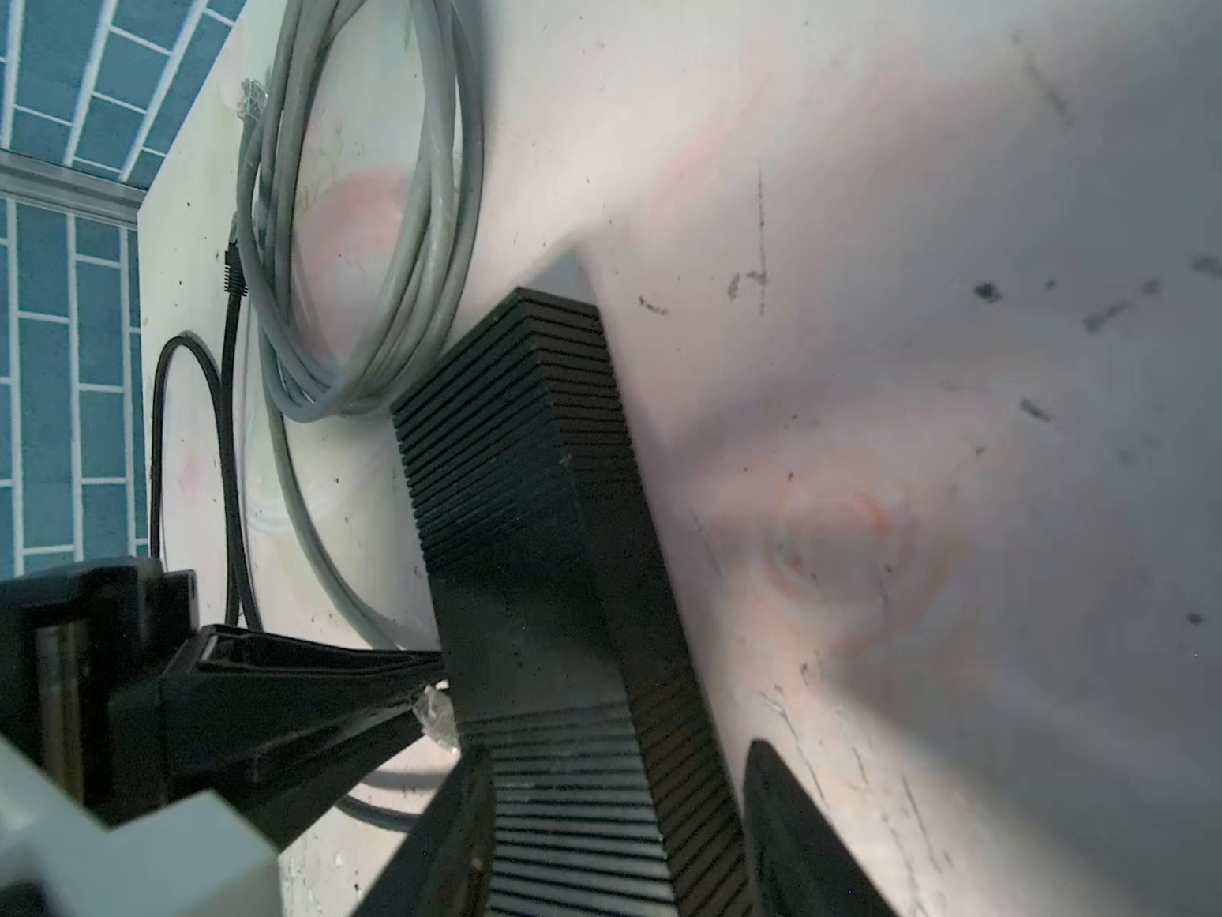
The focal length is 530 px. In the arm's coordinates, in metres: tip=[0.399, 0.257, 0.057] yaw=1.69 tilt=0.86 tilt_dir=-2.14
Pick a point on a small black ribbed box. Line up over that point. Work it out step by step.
Small black ribbed box: pixel (573, 678)
Where the gripper would land: (664, 734)
Gap right in the image ≈ -0.020 m
Gap up in the image ≈ 0.008 m
Image right, in the arm's axes = (cos(yaw), sin(yaw)) = (cos(1.69), sin(1.69)) = (-0.119, 0.993)
Image up, in the arm's axes = (-sin(yaw), cos(yaw)) = (-0.993, -0.119)
Move = gap right · image right + gap up · image up = -0.020 · (-0.119, 0.993) + 0.008 · (-0.993, -0.119) = (-0.006, -0.021) m
Goal = tip + move = (0.399, 0.257) + (-0.006, -0.021) = (0.393, 0.236) m
Length of the move = √((-0.006)² + (-0.021)²) = 0.022 m
Lined up already (within 0.02 m)? 0.022 ≥ 0.02, so no
